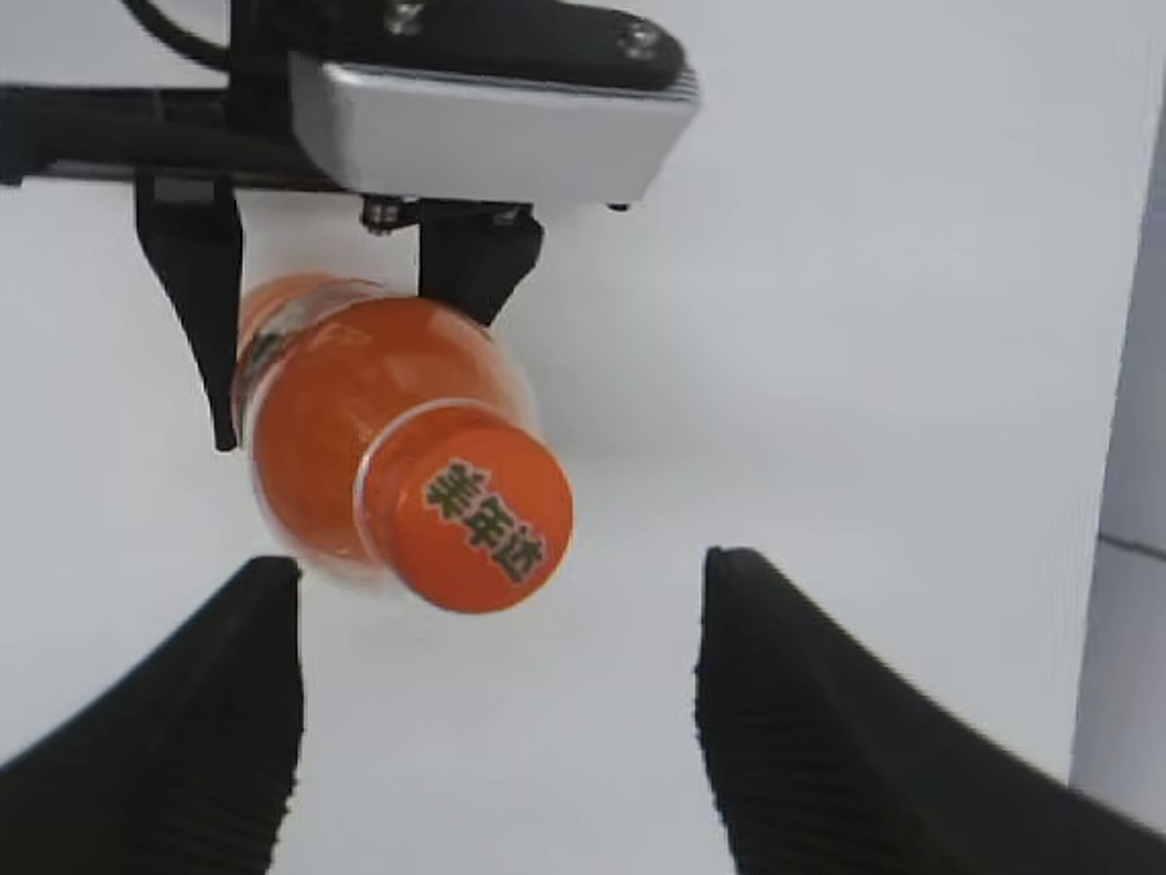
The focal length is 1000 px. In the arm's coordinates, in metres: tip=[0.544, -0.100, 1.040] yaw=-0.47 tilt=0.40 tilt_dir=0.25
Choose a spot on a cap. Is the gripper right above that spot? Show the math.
Cap: at (469, 506)
Spot straight below the gripper: (445, 564)
Gap right in the image ≈ 0.004 m
Gap up in the image ≈ 0.009 m
Image right, in the arm's axes = (cos(yaw), sin(yaw)) = (cos(-0.47), sin(-0.47)) = (0.892, -0.453)
Image up, in the arm's axes = (-sin(yaw), cos(yaw)) = (0.453, 0.892)
Move = gap right * image right + gap up * image up = 0.004 * (0.892, -0.453) + 0.009 * (0.453, 0.892) = (0.008, 0.006) m
Target = tip + move = (0.544, -0.100) + (0.008, 0.006) = (0.552, -0.094) m
Length of the move = sqrt(0.008^2 + 0.006^2) = 0.010 m
Lined up (within 0.02 m)? 0.010 < 0.02, so yes
